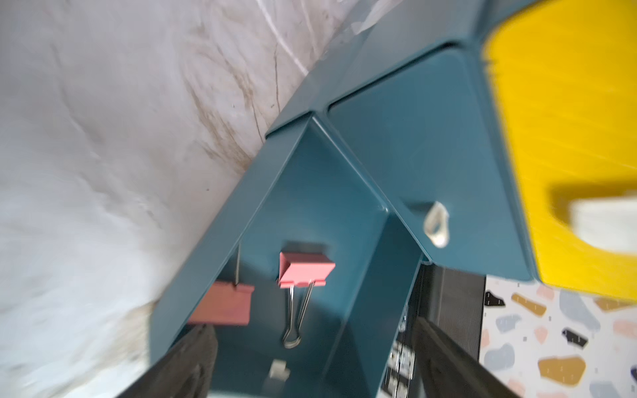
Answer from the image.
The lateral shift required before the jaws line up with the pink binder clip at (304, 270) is 9 millimeters to the left.
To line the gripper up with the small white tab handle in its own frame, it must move 20 millimeters up.
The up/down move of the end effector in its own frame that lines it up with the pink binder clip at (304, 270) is 43 millimeters down.
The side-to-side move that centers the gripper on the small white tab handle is 74 millimeters to the right.
